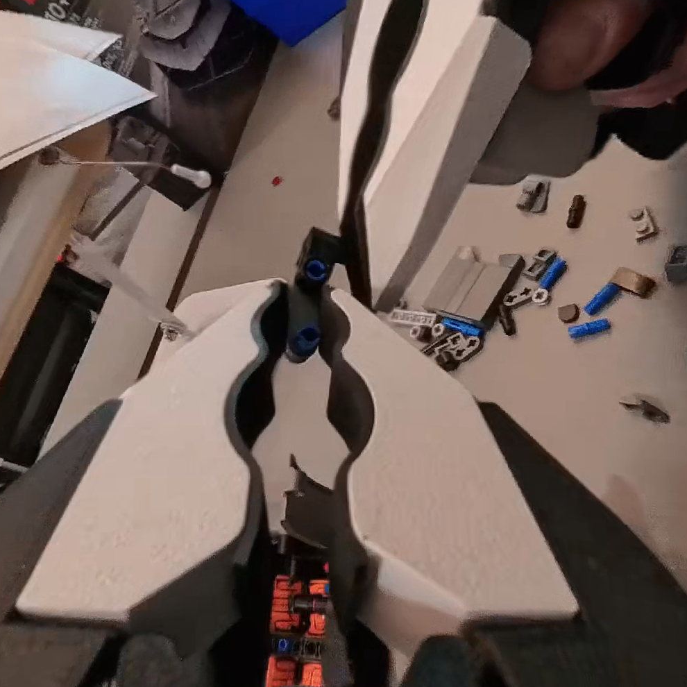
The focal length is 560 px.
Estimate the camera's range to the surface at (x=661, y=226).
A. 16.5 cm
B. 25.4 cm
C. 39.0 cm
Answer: B
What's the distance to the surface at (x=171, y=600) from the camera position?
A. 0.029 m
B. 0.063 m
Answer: B
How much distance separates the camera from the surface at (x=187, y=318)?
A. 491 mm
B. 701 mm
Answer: A
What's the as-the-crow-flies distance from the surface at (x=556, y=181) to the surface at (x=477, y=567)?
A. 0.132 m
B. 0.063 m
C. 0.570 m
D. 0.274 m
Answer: D
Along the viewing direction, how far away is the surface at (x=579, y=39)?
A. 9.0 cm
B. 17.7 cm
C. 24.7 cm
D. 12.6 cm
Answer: D
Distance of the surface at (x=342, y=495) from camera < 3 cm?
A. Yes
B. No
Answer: B
